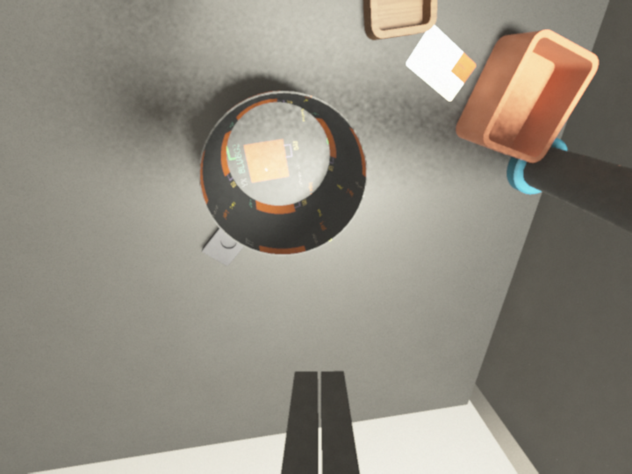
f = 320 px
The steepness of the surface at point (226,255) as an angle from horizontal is 0°.
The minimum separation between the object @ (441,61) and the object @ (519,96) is 13 mm.
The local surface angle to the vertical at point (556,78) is 0°.
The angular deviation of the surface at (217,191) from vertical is 8°.
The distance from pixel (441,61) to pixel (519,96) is 129 mm.
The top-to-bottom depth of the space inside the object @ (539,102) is 57 mm.
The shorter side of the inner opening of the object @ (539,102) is 90 mm.
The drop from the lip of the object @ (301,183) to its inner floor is 116 mm.
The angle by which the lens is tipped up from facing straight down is 29°.
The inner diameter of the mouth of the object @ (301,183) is 174 mm.
